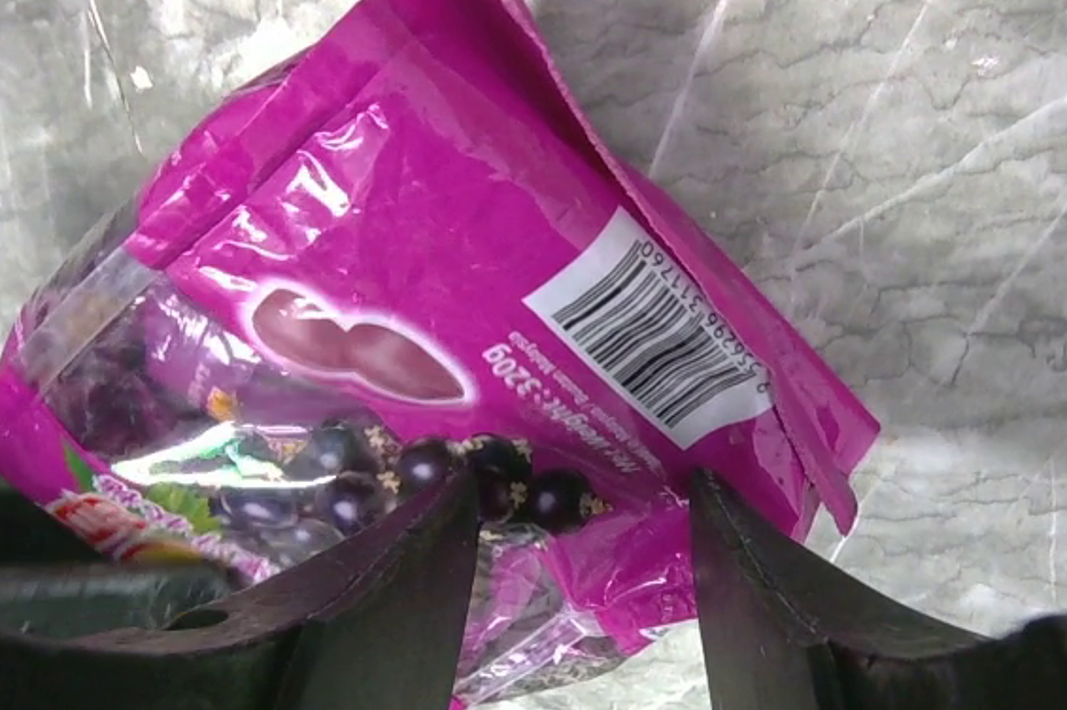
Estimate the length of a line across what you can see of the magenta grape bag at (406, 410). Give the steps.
Physical size ≈ 13.2 cm
Opposite edges: (187, 139), (612, 665)
Apparent size = √((612 − 187)² + (665 − 139)²) = 676 px
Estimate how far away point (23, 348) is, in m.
0.142
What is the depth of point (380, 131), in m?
0.111
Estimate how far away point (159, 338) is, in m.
0.134
